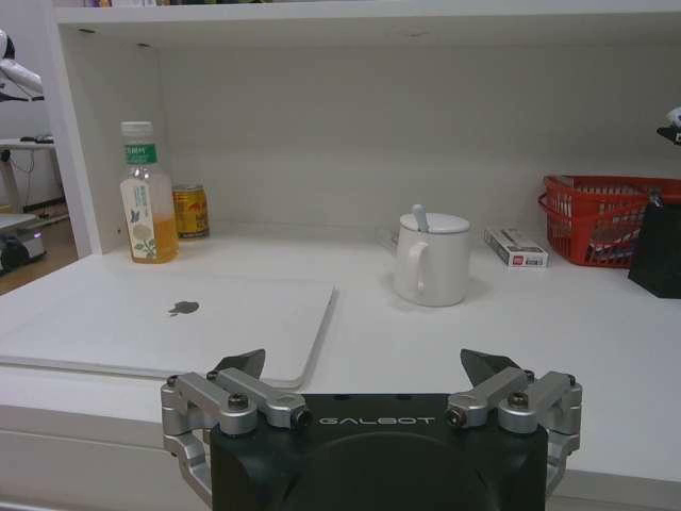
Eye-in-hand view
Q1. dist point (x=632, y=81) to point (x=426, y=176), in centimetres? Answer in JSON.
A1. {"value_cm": 36.2}

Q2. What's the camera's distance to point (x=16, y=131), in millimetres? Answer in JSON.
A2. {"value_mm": 3518}

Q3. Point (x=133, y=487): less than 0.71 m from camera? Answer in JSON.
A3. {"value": true}

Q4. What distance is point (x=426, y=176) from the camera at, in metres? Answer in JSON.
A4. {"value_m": 0.778}

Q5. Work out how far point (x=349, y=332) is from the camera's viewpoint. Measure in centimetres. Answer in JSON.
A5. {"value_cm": 44.0}

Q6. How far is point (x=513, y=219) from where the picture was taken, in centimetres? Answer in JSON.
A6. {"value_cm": 78.4}

